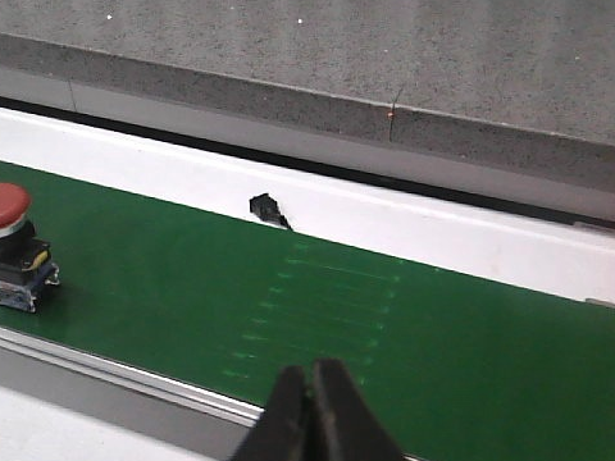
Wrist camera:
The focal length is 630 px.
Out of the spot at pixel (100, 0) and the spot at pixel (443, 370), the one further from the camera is the spot at pixel (100, 0).
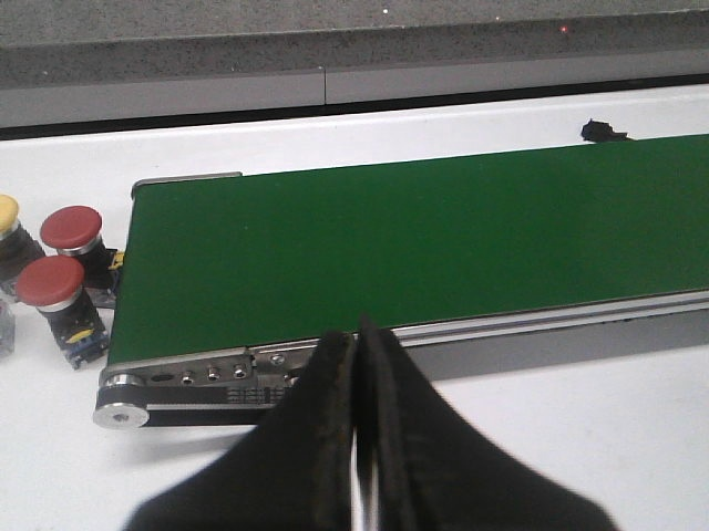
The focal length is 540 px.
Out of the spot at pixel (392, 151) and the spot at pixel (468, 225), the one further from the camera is the spot at pixel (392, 151).
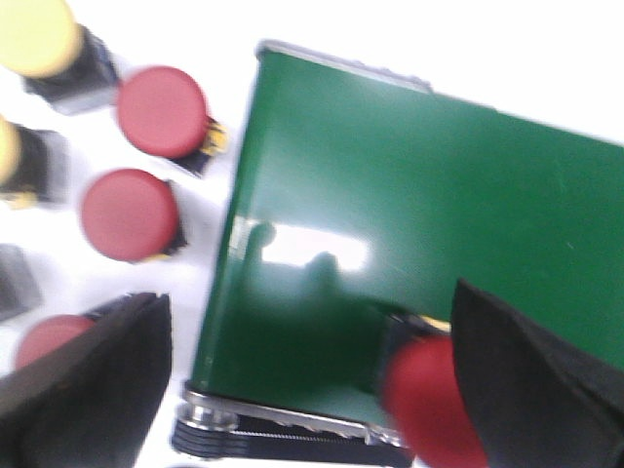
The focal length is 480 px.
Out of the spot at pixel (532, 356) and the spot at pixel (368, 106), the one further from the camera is the spot at pixel (368, 106).
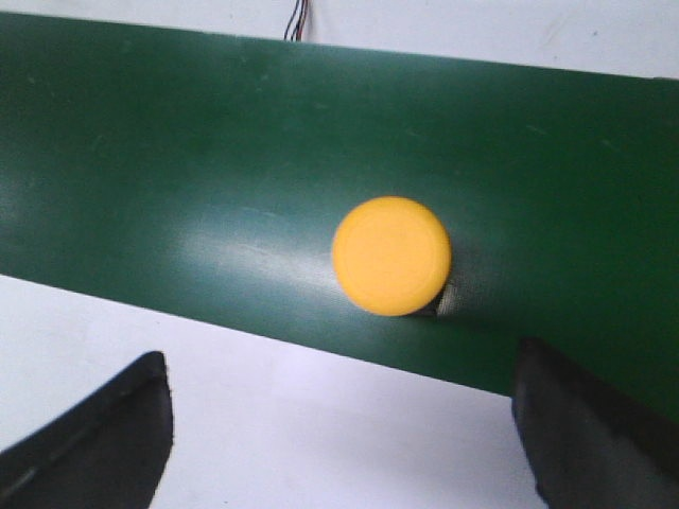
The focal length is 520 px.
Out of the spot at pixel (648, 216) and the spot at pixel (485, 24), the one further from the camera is the spot at pixel (485, 24).
